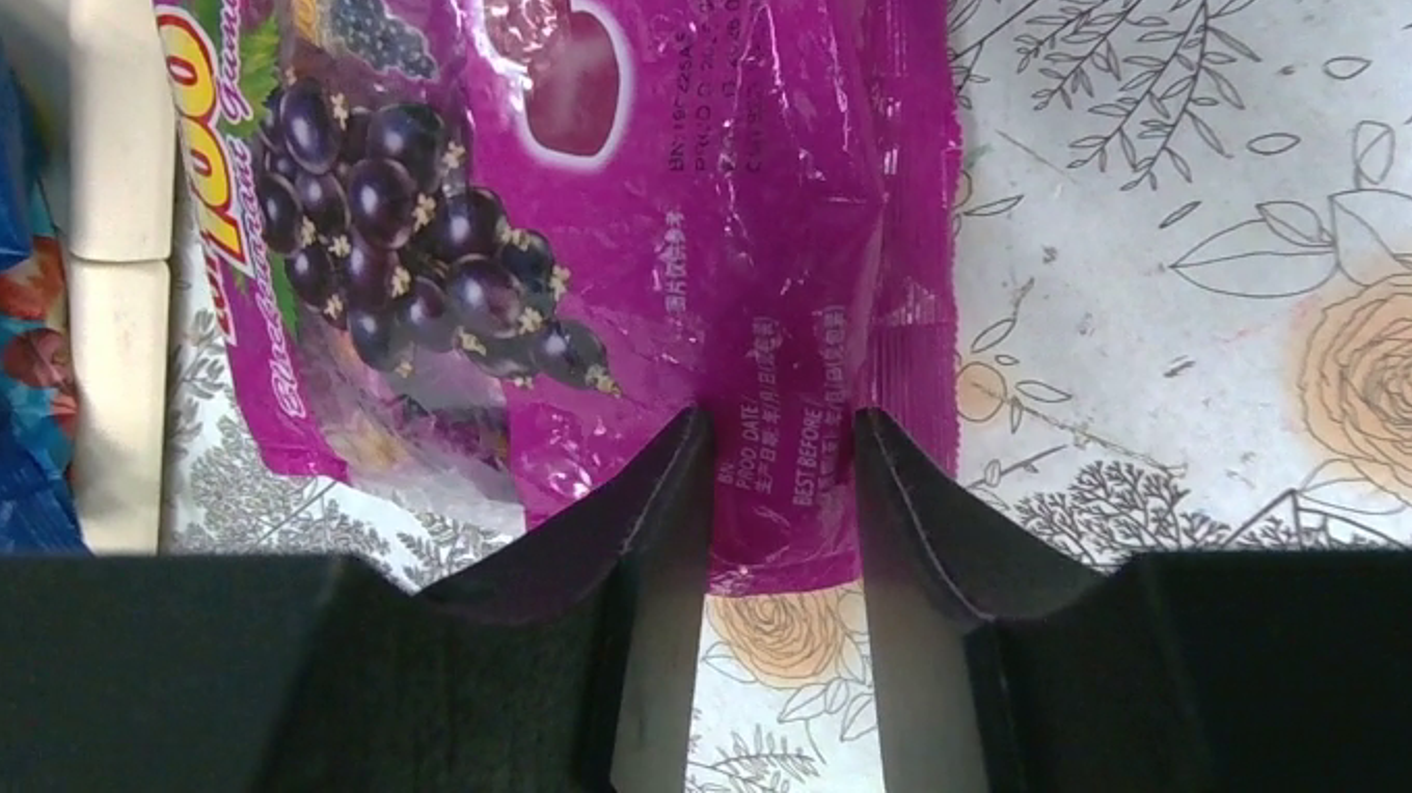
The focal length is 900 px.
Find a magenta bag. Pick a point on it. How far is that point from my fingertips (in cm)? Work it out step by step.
Where the fingertips would meet: at (788, 417), depth ~ 14.9 cm
Magenta bag: at (555, 25), depth ~ 13.8 cm
Ahead = object depth - fingertip depth = 13.8 - 14.9 = -1.1 cm
Right of the fingertips ~ -3.6 cm
Down from the fingertips ~ -6.2 cm
Straight-line distance = sqrt(ahead**2 + right**2 + down**2) = sqrt((-1.1)**2 + (-3.6)**2 + (-6.2)**2) = 7.3 cm
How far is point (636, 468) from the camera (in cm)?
11.1
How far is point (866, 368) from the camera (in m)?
0.148
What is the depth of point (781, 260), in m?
0.134
